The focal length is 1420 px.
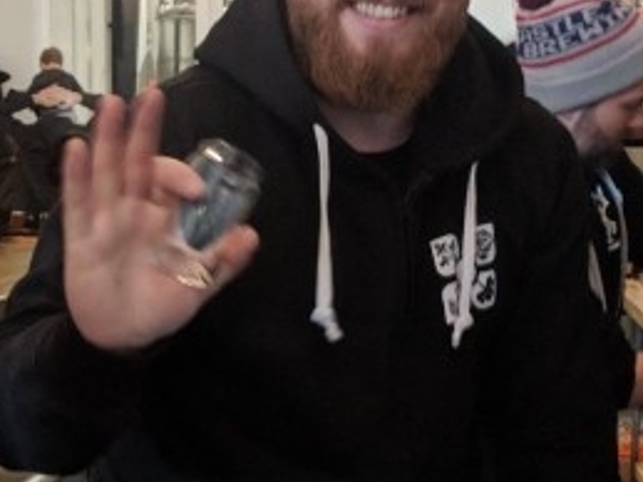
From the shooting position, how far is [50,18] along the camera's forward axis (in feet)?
31.2

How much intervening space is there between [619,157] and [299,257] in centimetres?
146

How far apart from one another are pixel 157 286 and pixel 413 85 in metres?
0.45

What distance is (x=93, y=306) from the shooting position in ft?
3.57

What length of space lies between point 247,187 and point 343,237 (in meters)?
0.32

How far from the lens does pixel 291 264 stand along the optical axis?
1.37 m

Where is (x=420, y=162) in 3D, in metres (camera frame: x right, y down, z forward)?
(0.10, -0.08, 1.46)

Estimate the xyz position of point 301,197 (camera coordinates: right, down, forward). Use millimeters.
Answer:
(-21, -42, 1403)

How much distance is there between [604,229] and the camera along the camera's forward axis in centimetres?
224

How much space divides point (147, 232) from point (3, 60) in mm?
8717

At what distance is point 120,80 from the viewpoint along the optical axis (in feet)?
32.9

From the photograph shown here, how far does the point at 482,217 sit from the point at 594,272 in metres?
0.36

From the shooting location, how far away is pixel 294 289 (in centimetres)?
137

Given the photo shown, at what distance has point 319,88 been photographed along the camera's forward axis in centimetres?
144

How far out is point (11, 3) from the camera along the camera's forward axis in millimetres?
9395

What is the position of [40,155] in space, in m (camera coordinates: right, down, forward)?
(-1.25, -0.38, 6.29)

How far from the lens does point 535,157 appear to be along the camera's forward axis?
158cm

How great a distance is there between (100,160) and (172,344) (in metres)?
0.33
